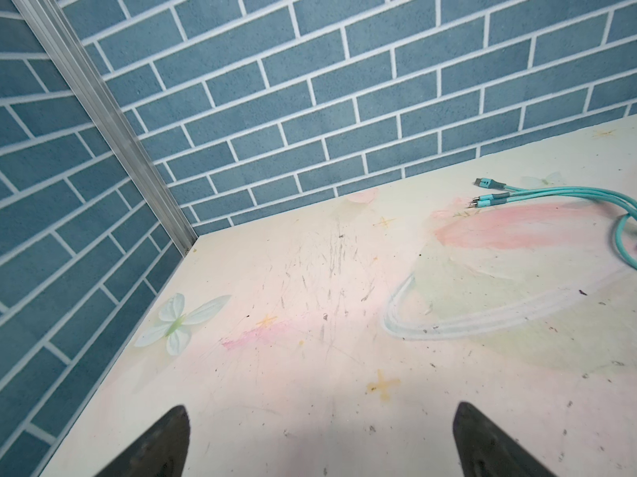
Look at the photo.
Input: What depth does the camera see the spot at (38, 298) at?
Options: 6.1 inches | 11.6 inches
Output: 11.6 inches
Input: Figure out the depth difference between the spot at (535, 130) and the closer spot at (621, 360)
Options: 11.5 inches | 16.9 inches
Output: 11.5 inches
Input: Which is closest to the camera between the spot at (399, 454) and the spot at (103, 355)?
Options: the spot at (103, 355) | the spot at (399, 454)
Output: the spot at (399, 454)
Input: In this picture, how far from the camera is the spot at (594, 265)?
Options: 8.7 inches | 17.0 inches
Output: 8.7 inches
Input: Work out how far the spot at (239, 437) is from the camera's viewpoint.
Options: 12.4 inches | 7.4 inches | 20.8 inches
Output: 7.4 inches
